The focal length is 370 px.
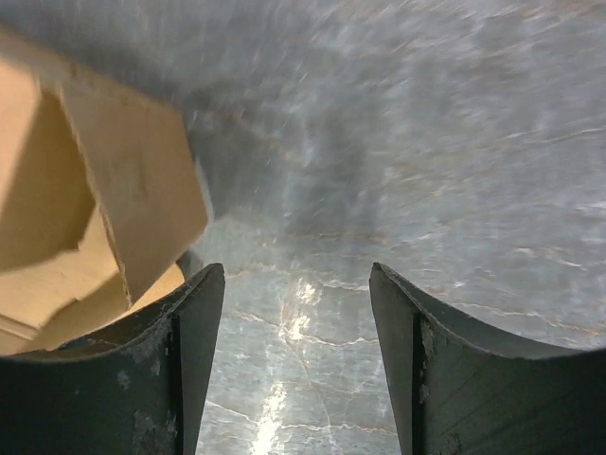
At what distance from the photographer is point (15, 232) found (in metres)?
0.107

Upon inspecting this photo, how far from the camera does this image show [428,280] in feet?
0.732

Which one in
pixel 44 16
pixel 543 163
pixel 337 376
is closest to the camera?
pixel 44 16

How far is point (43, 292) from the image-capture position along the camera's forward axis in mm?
221

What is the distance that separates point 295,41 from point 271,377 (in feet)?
0.657

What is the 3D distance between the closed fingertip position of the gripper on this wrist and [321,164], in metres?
0.078

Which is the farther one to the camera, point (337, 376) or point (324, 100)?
point (337, 376)

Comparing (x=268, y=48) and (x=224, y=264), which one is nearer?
(x=268, y=48)

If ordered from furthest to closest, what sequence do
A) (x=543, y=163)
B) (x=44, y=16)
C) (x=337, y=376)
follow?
(x=337, y=376), (x=543, y=163), (x=44, y=16)

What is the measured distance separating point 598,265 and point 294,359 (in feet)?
0.639

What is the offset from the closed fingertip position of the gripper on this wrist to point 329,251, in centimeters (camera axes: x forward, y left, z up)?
(6.8, -1.9, 0.4)

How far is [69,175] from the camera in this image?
0.117m

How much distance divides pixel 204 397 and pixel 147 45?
0.169 m

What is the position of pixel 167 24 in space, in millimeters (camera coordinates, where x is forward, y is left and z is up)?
(185, 68, 103)

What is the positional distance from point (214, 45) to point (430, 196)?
0.141m

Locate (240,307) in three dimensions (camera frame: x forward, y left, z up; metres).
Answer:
(0.227, 0.037, -0.049)

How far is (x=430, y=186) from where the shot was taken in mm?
208

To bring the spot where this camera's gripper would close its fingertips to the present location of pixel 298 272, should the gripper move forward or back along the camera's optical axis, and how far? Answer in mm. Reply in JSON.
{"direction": "forward", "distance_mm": 72}

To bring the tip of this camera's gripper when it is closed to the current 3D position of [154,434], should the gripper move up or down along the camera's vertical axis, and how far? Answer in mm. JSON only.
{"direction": "down", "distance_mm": 27}

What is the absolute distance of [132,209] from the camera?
124 millimetres

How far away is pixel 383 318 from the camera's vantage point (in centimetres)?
12.9

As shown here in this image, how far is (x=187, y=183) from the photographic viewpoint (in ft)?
0.612

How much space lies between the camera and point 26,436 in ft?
0.158

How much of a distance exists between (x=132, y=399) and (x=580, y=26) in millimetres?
250

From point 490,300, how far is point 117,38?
257mm

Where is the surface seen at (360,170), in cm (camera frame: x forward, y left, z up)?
(20.5, -3.3, 3.2)

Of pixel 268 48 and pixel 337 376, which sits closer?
pixel 268 48
